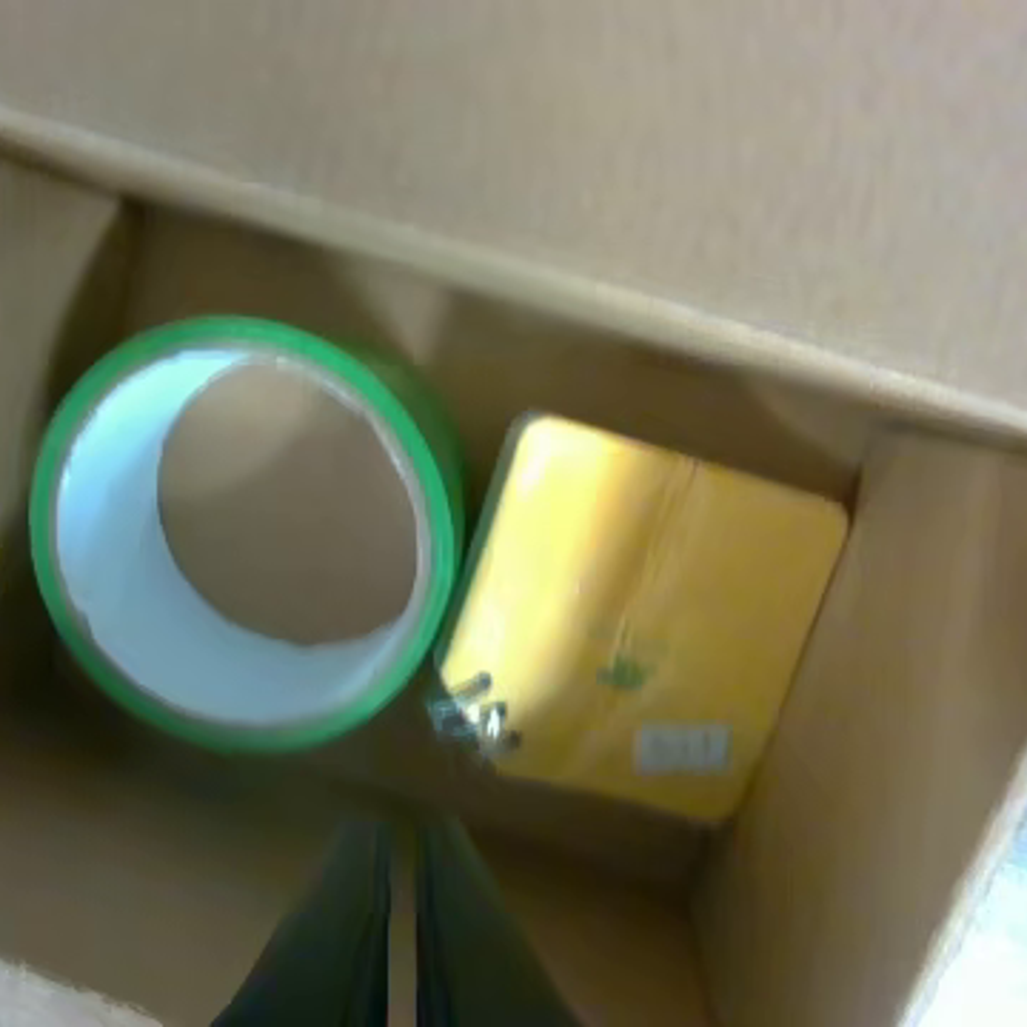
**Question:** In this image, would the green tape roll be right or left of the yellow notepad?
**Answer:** left

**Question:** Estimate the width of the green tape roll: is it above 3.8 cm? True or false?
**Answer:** true

